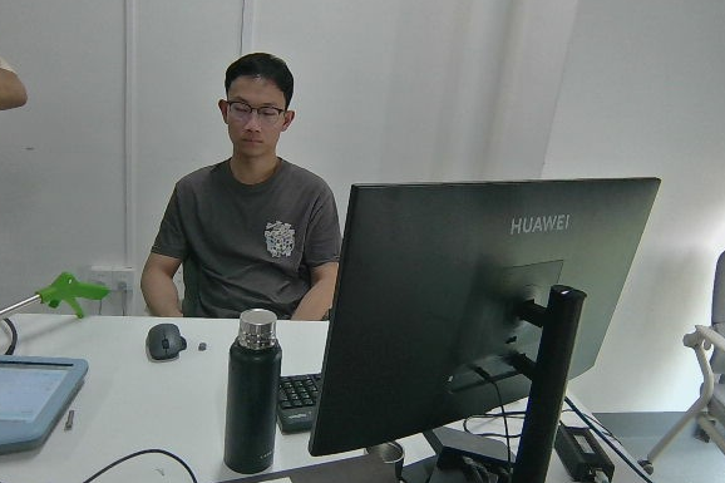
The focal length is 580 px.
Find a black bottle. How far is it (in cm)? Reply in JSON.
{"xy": [255, 356], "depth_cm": 75.2}
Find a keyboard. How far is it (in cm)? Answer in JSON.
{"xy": [299, 390], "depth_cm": 98.1}
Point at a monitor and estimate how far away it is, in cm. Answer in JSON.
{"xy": [455, 269], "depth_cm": 63.5}
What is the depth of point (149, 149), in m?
2.286
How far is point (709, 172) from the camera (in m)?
1.961
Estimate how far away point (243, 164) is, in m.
1.563
